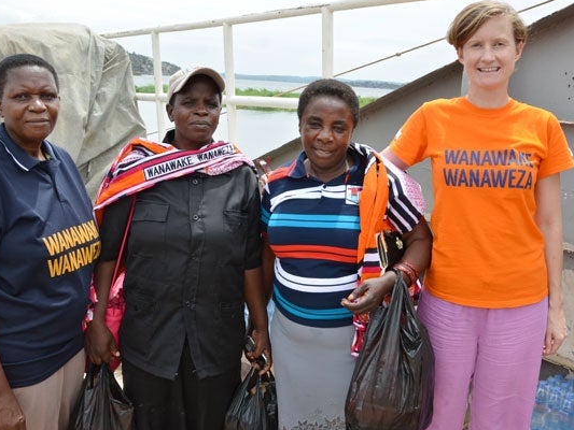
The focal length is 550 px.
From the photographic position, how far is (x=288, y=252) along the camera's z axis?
2017 millimetres

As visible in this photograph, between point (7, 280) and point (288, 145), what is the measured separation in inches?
82.2

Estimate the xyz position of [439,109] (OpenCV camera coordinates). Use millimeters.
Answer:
(575, -399, 2059)

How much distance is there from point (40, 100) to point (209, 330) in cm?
105

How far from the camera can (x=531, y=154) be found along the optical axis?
1.91 meters

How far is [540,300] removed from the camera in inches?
79.5

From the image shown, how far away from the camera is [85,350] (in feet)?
7.31

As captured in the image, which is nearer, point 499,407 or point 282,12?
point 499,407

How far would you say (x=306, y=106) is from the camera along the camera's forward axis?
2.02 meters

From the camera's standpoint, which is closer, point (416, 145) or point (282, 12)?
point (416, 145)

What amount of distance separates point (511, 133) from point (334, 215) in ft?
2.24

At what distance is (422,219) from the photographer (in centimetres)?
213

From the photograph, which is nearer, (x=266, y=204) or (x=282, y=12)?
(x=266, y=204)

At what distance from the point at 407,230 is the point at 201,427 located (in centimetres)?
115

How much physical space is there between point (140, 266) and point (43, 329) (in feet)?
1.30

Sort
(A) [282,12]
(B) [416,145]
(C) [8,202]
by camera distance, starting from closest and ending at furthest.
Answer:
(C) [8,202] → (B) [416,145] → (A) [282,12]

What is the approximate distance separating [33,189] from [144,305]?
0.59 meters

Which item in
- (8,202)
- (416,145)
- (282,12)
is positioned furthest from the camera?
(282,12)

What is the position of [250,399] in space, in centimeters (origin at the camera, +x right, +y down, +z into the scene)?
(-15, 76, 228)

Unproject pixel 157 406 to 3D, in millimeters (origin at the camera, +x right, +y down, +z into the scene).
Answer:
(-518, 770, 2204)

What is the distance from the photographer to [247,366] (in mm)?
4051

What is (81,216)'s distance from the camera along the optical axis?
2037 mm

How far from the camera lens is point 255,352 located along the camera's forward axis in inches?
90.4
